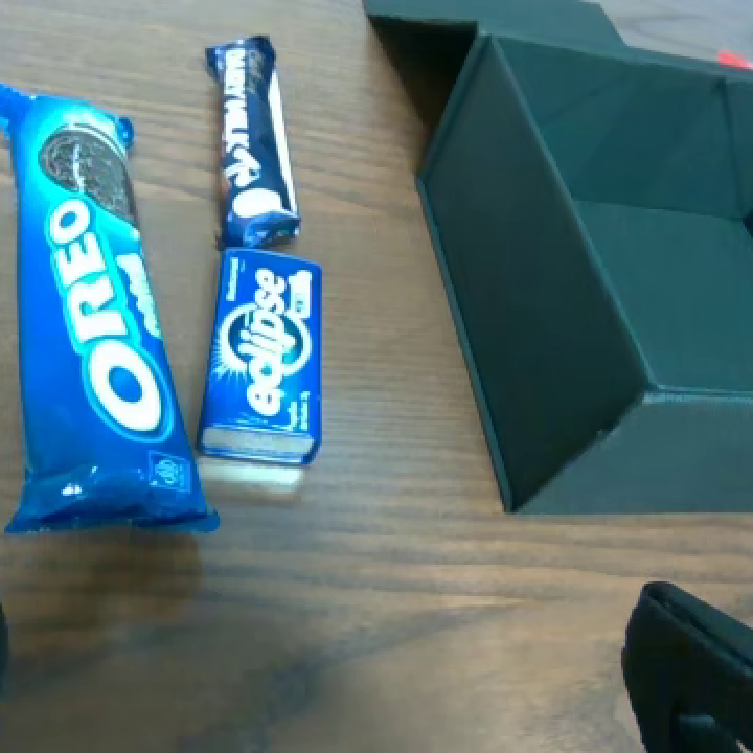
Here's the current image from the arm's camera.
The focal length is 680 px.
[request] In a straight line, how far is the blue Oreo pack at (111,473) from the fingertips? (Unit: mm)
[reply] ~99mm
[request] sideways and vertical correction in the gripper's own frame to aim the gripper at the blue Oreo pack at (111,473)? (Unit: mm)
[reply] 52mm to the left, then 30mm down
